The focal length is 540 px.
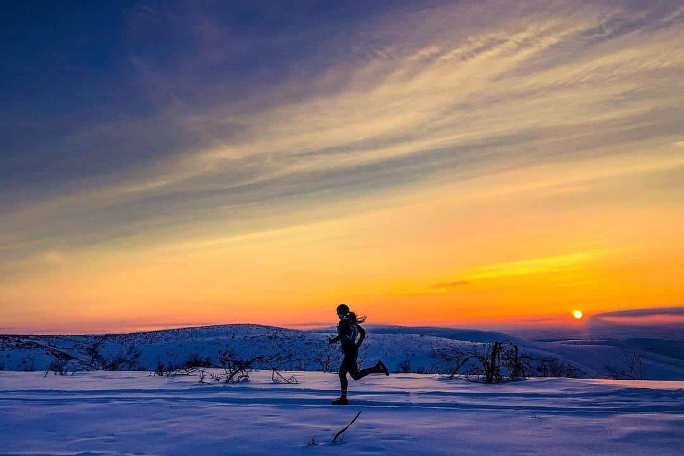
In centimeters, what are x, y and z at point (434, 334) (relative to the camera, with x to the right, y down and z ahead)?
(889, 1023, 5188)

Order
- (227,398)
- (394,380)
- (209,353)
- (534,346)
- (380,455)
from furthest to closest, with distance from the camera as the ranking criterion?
(534,346) > (209,353) > (394,380) > (227,398) > (380,455)

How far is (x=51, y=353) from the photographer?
2628cm

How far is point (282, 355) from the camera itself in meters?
26.2

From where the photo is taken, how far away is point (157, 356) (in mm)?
27469

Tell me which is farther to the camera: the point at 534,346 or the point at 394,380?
the point at 534,346

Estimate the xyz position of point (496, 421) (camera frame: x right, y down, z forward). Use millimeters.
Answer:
(2014, 2527, 7066)

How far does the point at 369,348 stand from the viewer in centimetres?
2755

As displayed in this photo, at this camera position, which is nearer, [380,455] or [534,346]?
[380,455]

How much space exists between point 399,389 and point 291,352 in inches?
681

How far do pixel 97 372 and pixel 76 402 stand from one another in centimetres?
580

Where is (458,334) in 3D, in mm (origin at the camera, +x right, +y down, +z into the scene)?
(11438, 10384, 52969)

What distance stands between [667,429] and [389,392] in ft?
15.0

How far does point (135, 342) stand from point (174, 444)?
2752cm

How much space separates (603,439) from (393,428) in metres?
2.36

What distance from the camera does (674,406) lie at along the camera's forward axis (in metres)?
7.63

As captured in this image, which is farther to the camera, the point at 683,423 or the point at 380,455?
the point at 683,423

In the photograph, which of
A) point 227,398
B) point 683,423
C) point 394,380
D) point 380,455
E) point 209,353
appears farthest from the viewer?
point 209,353

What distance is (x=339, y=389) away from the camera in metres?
10.4

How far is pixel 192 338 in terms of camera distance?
3177 centimetres

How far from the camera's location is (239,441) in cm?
610

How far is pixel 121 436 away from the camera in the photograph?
6.49 m

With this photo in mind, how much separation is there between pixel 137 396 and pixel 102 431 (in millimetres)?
3003
